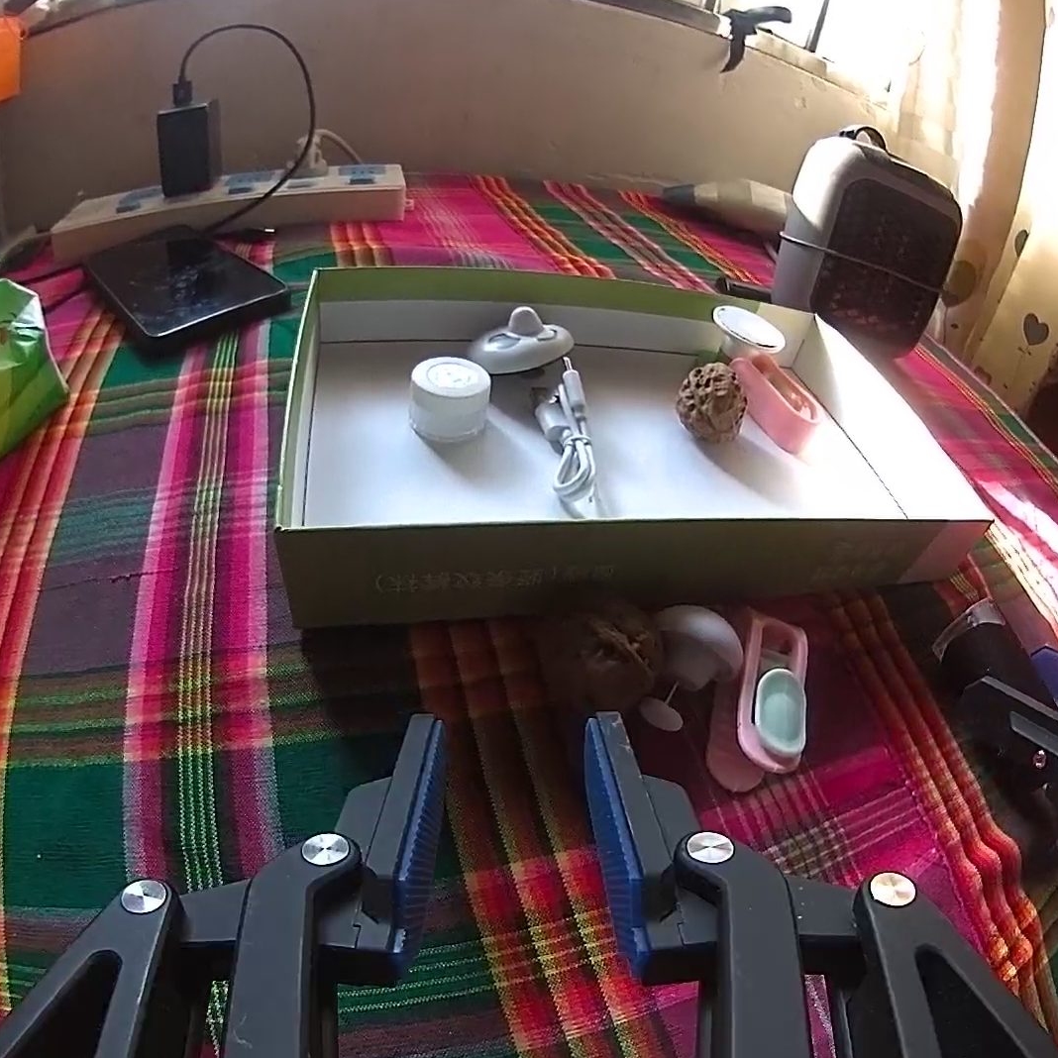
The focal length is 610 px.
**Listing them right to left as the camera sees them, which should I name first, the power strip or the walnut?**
the walnut

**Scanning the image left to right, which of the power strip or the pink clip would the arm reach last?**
the pink clip

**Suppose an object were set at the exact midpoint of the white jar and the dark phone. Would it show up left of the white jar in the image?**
yes

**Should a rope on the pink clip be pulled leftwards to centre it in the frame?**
yes

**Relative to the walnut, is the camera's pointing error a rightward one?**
no

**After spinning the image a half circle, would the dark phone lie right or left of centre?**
right

